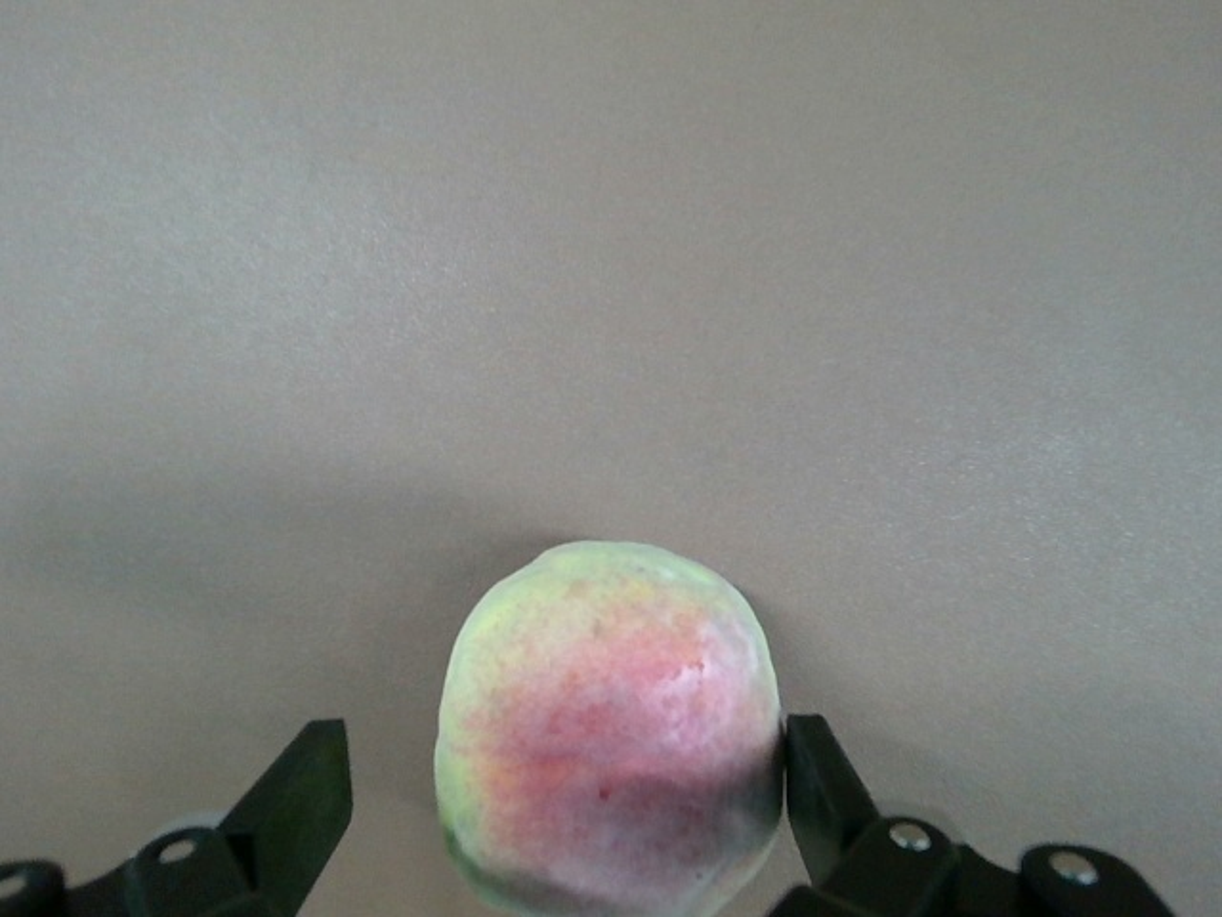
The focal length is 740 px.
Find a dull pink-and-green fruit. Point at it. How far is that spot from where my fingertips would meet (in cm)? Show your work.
Where the fingertips would meet: pixel (567, 730), depth ≈ 16.4 cm
Dull pink-and-green fruit: pixel (608, 759), depth ≈ 13.3 cm
Forward = object depth - fingertip depth = 13.3 - 16.4 = -3.1 cm
Right of the fingertips ≈ 0.9 cm
Down from the fingertips ≈ -0.6 cm
Distance = √(forward² + right² + down²) = √((-3.1)² + 0.9² + (-0.6)²) = 3.3 cm
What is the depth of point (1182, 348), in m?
0.18
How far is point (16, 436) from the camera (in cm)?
20.6
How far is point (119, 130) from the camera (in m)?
0.21
